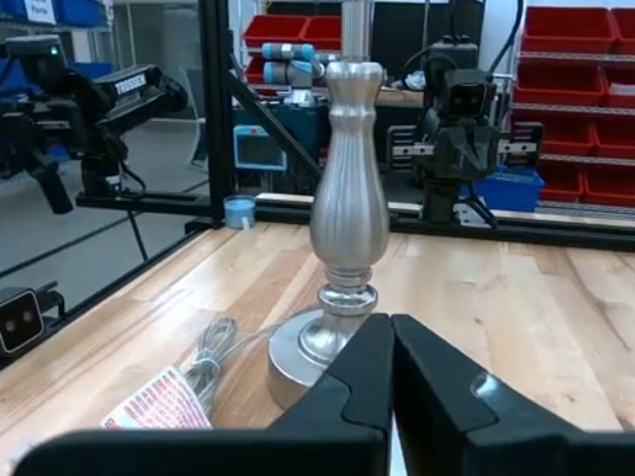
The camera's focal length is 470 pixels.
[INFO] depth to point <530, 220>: 67.8 cm
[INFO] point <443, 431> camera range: 6.5 cm
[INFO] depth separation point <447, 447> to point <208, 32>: 64.0 cm
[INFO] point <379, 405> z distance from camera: 6.3 cm
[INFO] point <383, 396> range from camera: 6.6 cm
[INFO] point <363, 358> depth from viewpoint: 7.8 cm
